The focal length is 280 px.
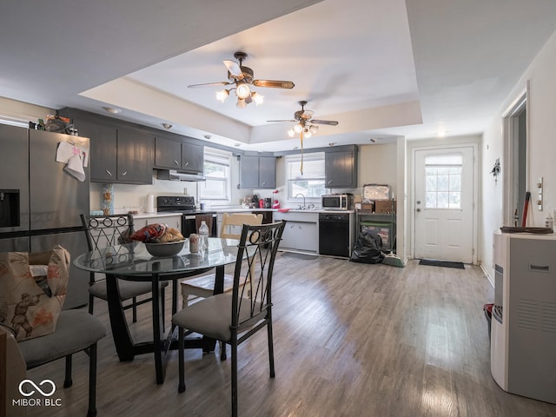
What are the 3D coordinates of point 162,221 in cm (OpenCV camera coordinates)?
(-170, 18, 407)

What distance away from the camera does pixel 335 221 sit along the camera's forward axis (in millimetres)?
5281

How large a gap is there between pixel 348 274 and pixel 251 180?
3084 mm

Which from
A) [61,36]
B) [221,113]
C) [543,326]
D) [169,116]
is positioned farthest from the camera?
[221,113]

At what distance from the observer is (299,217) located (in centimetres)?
573

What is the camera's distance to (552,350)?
157cm

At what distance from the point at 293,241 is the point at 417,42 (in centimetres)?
431

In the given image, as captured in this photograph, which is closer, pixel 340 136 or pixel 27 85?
pixel 27 85

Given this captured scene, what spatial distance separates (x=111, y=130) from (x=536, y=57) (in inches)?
177

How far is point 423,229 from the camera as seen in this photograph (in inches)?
203

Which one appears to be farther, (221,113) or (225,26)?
(221,113)

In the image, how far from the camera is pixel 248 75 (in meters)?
2.80

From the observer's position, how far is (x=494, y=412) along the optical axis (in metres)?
1.50

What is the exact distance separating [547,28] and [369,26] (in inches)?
45.5

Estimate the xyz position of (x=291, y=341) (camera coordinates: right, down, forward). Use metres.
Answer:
(0.11, 1.07, 2.23)

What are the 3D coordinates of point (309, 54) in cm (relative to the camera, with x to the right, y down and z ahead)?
(31, -153, 276)

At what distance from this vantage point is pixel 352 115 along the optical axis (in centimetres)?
456

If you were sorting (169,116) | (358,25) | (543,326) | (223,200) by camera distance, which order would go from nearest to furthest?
(543,326) < (358,25) < (169,116) < (223,200)

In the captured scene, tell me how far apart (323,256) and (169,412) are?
4.18 m

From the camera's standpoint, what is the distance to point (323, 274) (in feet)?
13.8

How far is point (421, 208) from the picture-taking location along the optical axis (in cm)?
514

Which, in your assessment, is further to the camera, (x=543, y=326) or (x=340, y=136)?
(x=340, y=136)

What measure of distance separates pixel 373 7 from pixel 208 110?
3.09m
